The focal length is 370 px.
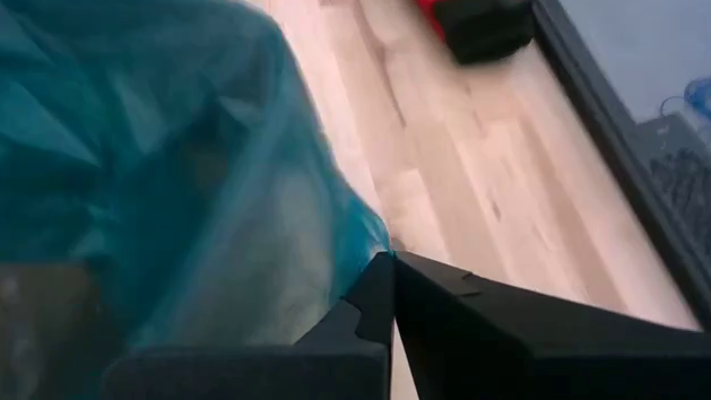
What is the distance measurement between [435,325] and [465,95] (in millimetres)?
357

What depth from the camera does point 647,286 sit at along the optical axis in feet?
1.02

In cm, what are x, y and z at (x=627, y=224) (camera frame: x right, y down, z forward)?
(25.1, 2.2, 33.5)

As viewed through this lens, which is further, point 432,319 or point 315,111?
point 315,111

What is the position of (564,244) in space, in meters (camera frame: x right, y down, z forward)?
(0.185, 0.040, 0.322)

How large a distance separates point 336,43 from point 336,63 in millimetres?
29

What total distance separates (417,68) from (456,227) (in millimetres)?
180

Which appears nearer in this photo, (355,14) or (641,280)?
(641,280)

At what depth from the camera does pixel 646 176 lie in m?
0.34

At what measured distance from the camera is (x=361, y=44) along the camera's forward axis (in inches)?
15.65

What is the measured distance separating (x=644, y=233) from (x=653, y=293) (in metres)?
0.06

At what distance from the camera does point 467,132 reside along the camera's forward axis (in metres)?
0.36

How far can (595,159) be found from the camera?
1.183 feet

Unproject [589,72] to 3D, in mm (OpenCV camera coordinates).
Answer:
(246, -134, 384)

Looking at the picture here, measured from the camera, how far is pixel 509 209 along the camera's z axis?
332mm

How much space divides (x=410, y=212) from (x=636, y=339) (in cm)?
28.1

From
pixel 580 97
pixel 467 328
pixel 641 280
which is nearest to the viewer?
pixel 467 328

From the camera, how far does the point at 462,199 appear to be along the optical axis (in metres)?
0.33

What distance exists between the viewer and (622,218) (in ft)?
1.10

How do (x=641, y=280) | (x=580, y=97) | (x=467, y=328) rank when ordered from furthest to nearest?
1. (x=580, y=97)
2. (x=641, y=280)
3. (x=467, y=328)

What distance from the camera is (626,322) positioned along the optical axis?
4.9 cm

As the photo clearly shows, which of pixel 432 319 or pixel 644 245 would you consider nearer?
pixel 432 319

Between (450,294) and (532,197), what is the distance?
12.17 inches
